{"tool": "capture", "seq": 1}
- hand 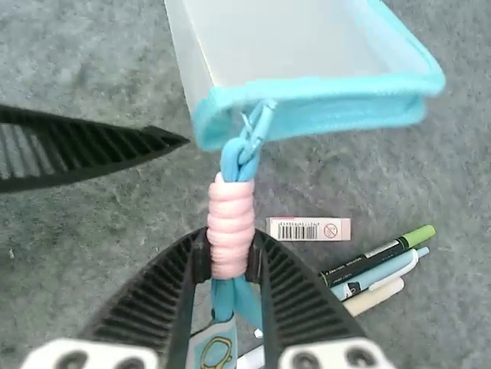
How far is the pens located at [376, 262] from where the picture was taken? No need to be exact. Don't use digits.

Twenty-five centimetres

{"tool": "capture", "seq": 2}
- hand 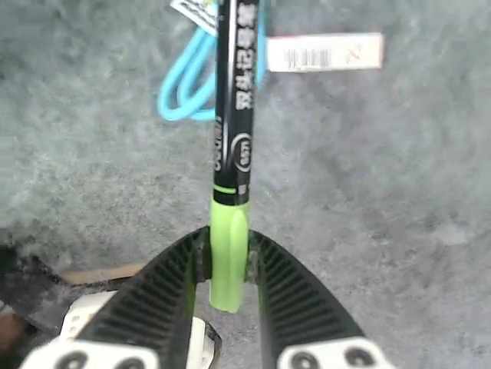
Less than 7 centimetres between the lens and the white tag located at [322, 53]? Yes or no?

No

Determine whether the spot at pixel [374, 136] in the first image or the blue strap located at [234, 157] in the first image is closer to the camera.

The blue strap located at [234, 157] in the first image

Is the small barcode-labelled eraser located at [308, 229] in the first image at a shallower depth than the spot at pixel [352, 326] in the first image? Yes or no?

No

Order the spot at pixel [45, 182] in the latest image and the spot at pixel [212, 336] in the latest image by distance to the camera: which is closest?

The spot at pixel [45, 182] in the latest image

